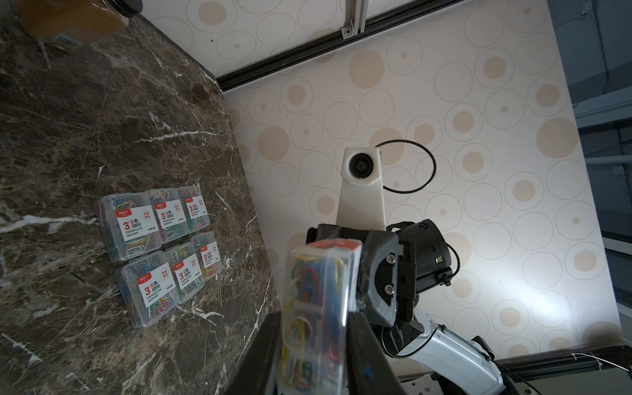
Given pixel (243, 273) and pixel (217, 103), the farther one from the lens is pixel (217, 103).
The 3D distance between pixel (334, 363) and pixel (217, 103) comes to 0.656 meters.
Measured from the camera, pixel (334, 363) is 0.074 meters away.
